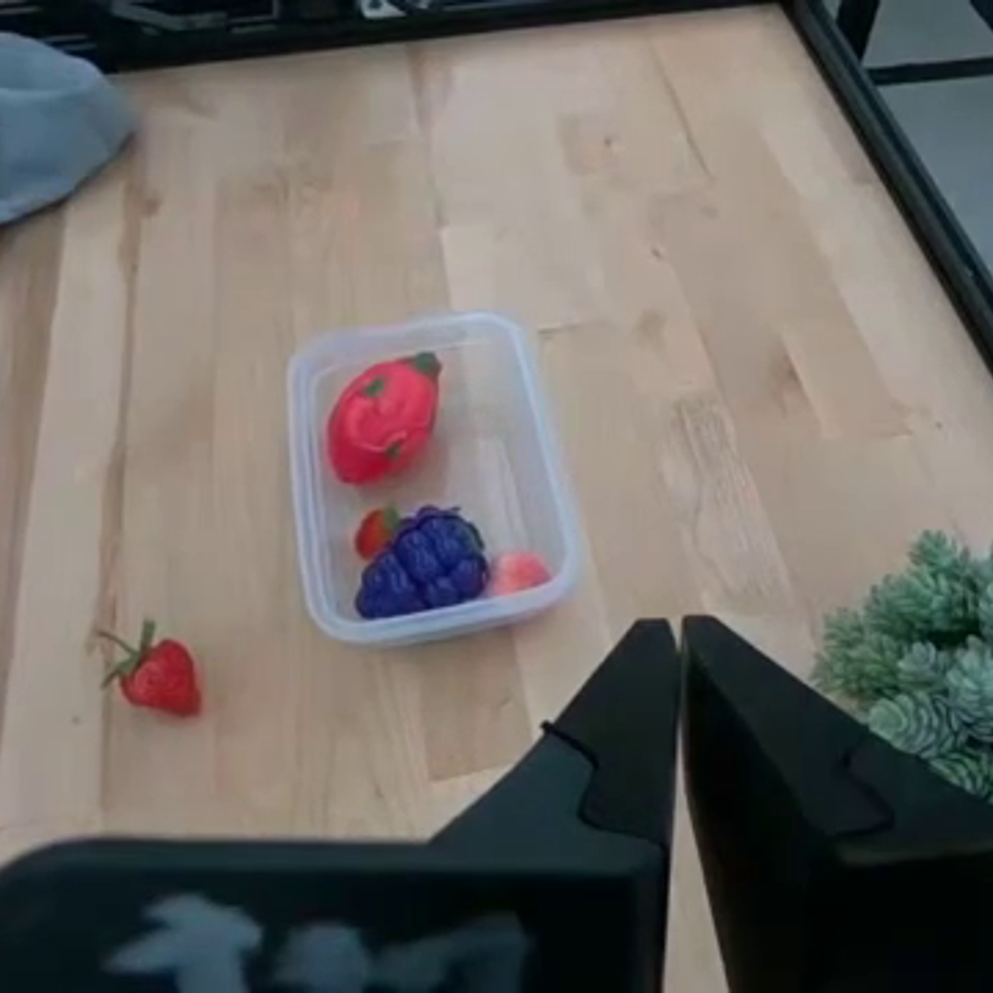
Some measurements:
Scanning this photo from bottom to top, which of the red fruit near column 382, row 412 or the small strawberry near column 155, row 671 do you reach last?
the red fruit
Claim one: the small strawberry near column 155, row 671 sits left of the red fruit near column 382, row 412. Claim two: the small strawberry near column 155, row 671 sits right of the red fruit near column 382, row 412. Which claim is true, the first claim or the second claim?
the first claim
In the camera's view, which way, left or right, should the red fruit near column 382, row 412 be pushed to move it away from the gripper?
left
